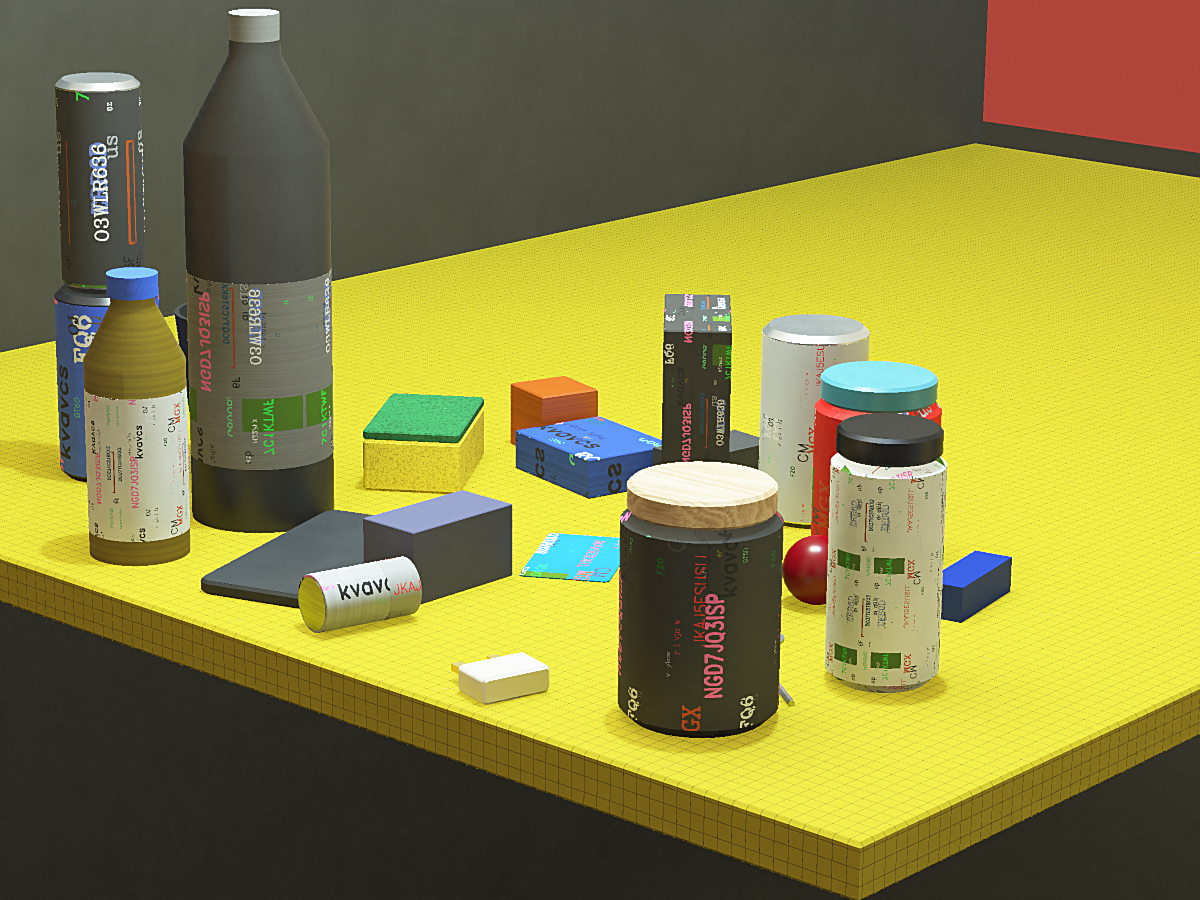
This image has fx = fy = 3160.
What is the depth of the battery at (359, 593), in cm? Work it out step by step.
True size ≈ 6.9 cm
Edge pixels: (299, 606), (420, 582)
Size in the image = √((420 - 299)² + (606 - 582)²) = 123 px
Distance = focal length · true size / size in the image = 3160 · 6.9 / 123 = 177.3 cm
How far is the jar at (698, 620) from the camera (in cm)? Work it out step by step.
True size ≈ 14.1 cm
Edge pixels: (696, 737), (703, 462)
Size in the image = √((703 - 696)² + (737 - 462)²) = 275 px
Distance = focal length · true size / size in the image = 3160 · 14.1 / 275 = 162.0 cm
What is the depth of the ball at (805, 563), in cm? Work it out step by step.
True size ≈ 3.7 cm
Edge pixels: (805, 537), (805, 602)
Size in the image = 602 - 537 = 65 px
Distance = focal length · true size / size in the image = 3160 · 3.7 / 65 = 179.9 cm
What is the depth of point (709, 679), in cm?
158.3
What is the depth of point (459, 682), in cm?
165.5
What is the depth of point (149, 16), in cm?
240.1
